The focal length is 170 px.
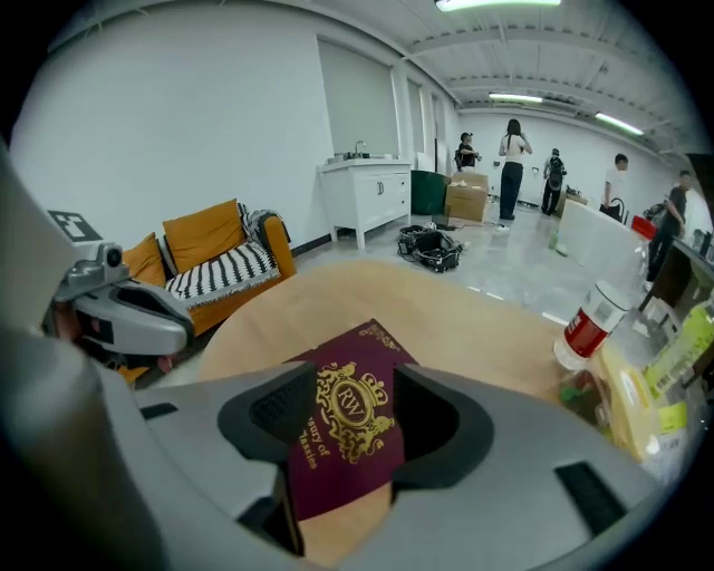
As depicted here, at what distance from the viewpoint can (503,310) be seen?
0.253 meters

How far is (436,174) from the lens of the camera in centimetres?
194.6

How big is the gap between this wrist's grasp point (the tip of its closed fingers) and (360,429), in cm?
8.3

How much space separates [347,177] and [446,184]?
1774 millimetres

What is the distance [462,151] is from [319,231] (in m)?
3.840

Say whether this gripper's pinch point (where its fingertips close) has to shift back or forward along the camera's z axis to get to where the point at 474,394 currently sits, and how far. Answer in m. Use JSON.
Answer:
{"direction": "back", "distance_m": 0.055}

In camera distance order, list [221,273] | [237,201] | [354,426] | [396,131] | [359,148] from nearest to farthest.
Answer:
[354,426], [221,273], [237,201], [359,148], [396,131]

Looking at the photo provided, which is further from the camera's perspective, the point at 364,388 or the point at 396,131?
the point at 396,131

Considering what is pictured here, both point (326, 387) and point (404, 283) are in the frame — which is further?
point (404, 283)

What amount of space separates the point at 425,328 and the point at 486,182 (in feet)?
10.176

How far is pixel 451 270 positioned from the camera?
118.0 centimetres

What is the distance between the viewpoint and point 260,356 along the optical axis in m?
0.243

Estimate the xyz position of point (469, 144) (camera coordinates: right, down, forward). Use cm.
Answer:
(265.8, -319.2, 271.9)

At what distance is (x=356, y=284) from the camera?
376 millimetres

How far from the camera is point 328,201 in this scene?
161.8 cm

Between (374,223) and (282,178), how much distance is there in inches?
38.18

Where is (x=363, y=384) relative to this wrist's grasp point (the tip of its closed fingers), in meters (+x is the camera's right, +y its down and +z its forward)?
(0.017, 0.048, 0.046)

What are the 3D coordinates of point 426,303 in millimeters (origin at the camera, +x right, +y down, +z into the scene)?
(140, 40, 302)

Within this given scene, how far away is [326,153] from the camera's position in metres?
1.468

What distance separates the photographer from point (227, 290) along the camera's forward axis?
0.700 metres

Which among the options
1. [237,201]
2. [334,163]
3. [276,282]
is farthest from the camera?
[334,163]

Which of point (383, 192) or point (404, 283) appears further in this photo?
point (383, 192)

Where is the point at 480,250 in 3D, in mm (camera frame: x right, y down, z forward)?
(1239, -321, 1390)

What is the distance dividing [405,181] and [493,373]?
211.1 cm

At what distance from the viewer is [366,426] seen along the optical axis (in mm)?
125

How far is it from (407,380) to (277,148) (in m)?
1.765

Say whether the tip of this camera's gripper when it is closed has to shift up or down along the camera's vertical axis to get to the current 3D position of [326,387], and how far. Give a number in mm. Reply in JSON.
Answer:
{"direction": "down", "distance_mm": 54}
